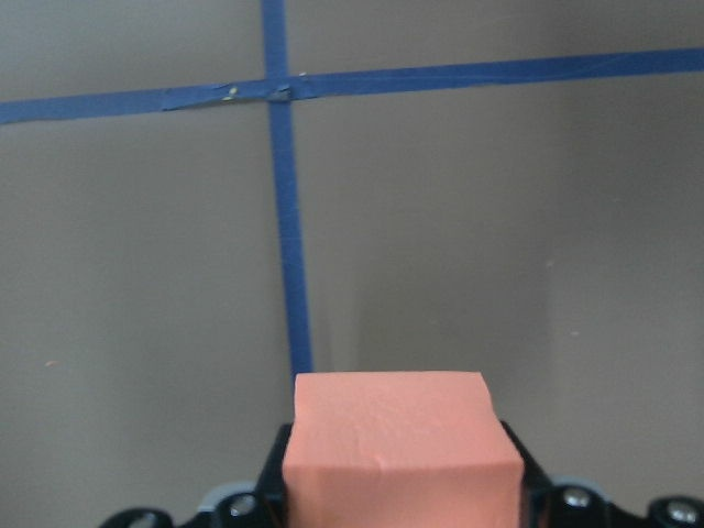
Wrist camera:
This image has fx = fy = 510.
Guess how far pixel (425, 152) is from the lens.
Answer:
That's 0.221m.
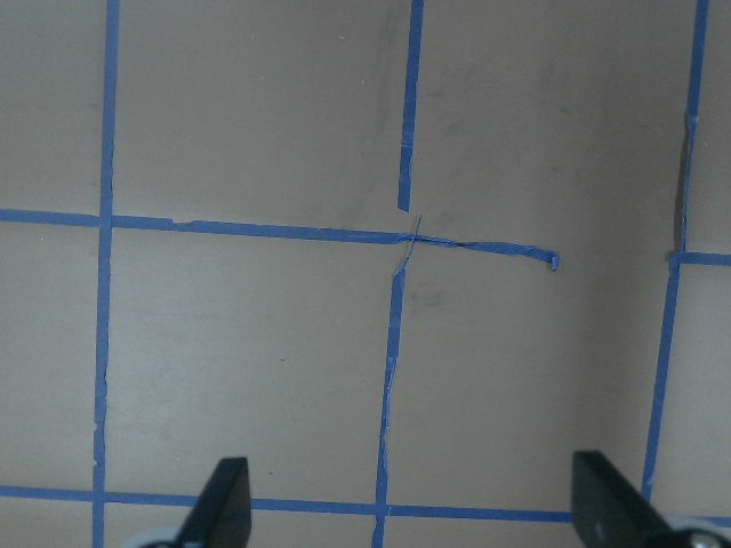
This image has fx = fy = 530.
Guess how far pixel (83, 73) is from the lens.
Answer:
That's 0.422m.
